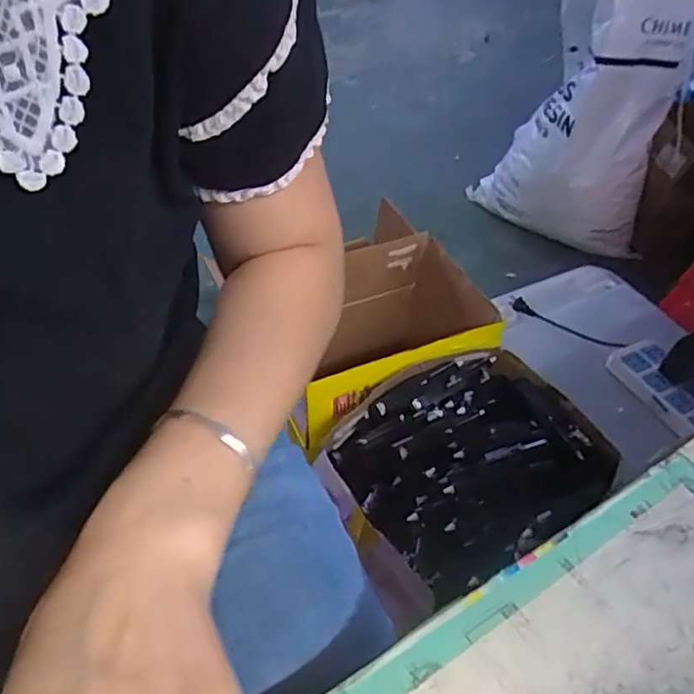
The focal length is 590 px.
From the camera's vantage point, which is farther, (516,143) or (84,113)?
(516,143)

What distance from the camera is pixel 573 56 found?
144.1 cm

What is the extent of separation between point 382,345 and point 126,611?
3.034 feet

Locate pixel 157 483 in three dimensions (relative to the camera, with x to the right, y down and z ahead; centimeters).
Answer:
(-7.4, 5.4, 22.9)

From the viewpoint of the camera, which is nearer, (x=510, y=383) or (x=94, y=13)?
(x=94, y=13)

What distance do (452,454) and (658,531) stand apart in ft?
1.168

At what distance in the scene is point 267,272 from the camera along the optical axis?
312mm

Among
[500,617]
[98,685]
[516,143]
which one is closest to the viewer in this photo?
[98,685]

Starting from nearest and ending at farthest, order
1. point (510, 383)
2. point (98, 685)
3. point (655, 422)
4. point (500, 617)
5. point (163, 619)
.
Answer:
point (98, 685)
point (163, 619)
point (500, 617)
point (510, 383)
point (655, 422)

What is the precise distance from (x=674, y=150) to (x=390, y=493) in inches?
51.38

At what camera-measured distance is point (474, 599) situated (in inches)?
10.99

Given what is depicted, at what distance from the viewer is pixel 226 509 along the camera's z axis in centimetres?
23.6

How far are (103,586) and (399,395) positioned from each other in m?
0.543

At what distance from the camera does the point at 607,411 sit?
91.5 centimetres

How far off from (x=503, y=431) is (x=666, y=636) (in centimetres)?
40.8

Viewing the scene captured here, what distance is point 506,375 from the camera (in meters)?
0.782

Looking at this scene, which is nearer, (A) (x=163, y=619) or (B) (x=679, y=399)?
(A) (x=163, y=619)

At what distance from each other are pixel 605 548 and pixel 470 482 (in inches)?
13.53

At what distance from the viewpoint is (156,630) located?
0.617 feet

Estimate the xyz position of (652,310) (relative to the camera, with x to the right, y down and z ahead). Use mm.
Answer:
(527, -62, 1045)

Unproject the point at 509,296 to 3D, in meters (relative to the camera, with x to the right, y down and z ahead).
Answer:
(0.272, -0.083, 1.014)

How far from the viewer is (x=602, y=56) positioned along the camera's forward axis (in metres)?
1.370

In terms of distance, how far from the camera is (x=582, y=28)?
4.286ft
